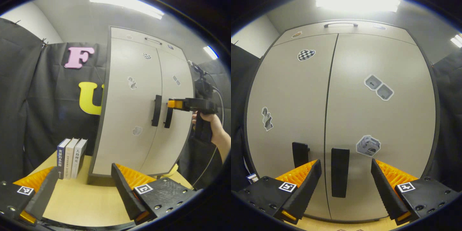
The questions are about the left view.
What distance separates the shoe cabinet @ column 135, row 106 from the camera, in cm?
Depth: 44.1 centimeters.
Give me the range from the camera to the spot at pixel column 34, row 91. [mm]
Estimated at 680 millimeters.
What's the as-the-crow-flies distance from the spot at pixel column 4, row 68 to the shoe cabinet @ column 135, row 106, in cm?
Straight line: 90.2 centimeters.
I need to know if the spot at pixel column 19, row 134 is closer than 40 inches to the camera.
yes
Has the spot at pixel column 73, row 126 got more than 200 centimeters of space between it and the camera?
no
